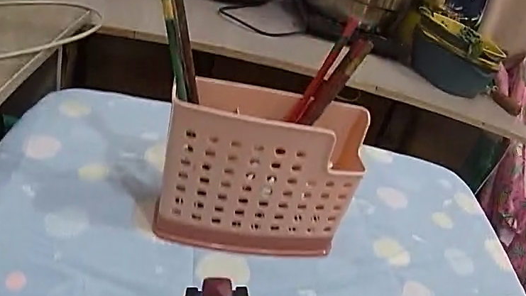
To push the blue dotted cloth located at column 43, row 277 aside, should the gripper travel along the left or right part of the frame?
left

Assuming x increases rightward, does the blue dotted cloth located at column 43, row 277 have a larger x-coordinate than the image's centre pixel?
no

